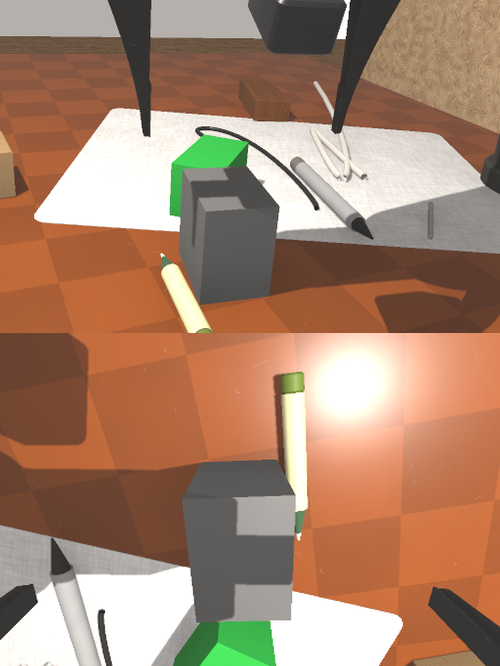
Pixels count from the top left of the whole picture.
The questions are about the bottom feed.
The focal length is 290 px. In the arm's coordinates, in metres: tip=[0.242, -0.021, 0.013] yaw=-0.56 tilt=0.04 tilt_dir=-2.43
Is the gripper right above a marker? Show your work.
Marker: at (294, 440)
Going straight down, the gripper lands at: (235, 527)
Offset right in the image ~ 0.030 m
Offset up in the image ~ 0.027 m
Image right, in the arm's axes = (cos(yaw), sin(yaw)) = (cos(-0.56), sin(-0.56)) = (0.847, -0.531)
Image up, in the arm's axes = (-sin(yaw), cos(yaw)) = (0.531, 0.847)
Move = offset right * image right + offset up * image up = 0.030 * (0.847, -0.531) + 0.027 * (0.531, 0.847) = (0.040, 0.007) m
Target = tip + move = (0.242, -0.021) + (0.040, 0.007) = (0.282, -0.014) m
Distance to move = sqrt(0.040**2 + 0.007**2) = 0.041 m
Lined up (within 0.02 m)? 0.041 >= 0.02, so no
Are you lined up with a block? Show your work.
Block: at (240, 541)
Going straight down, the gripper lands at: (235, 527)
Offset right in the image ~ 0.002 m
Offset up in the image ~ -0.006 m
Image right, in the arm's axes = (cos(yaw), sin(yaw)) = (cos(-0.56), sin(-0.56)) = (0.847, -0.531)
Image up, in the arm's axes = (-sin(yaw), cos(yaw)) = (0.531, 0.847)
Move = offset right * image right + offset up * image up = 0.002 * (0.847, -0.531) + (-0.006) * (0.531, 0.847) = (-0.001, -0.006) m
Target = tip + move = (0.242, -0.021) + (-0.001, -0.006) = (0.241, -0.027) m
Distance to move = sqrt((-0.001)**2 + (-0.006)**2) = 0.006 m
Lined up (within 0.02 m)? 0.006 < 0.02, so yes
